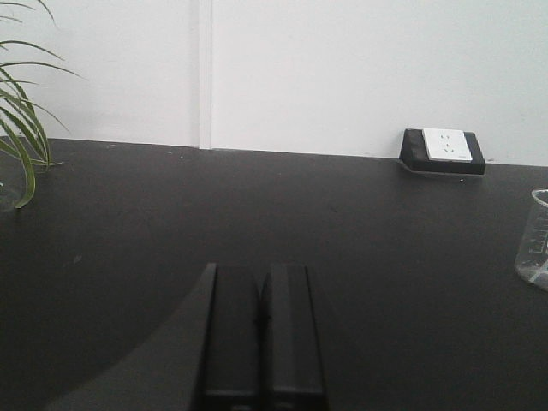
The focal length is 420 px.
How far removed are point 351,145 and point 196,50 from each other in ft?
1.254

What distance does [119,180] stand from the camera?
705 mm

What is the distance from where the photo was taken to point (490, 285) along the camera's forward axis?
46.7 centimetres

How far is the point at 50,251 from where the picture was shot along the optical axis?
0.479m

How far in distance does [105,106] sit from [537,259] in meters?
0.802

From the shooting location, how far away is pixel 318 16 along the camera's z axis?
83.3 cm

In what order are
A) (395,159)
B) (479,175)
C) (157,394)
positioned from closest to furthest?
1. (157,394)
2. (479,175)
3. (395,159)

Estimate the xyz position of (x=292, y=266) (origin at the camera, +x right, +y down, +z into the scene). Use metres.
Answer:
(0.008, 0.021, 0.113)

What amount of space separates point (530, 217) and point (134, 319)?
1.415 ft

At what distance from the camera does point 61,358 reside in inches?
12.97

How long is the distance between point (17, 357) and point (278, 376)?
0.330 metres

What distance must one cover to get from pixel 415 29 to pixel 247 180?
0.456 meters

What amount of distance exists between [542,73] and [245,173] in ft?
2.114

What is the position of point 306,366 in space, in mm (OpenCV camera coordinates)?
(8, 33, 79)

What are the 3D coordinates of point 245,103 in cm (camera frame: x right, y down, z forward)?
(-3.9, -17.8, 89.2)

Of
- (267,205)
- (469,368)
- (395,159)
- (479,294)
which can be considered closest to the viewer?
(469,368)

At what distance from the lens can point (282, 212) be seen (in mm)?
622

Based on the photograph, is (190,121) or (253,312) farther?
(190,121)

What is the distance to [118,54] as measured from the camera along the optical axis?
2.806 ft

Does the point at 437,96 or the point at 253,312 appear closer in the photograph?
the point at 253,312

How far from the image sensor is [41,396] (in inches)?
11.60

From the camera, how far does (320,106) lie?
2.935 ft

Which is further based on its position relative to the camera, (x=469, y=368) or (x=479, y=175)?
(x=479, y=175)
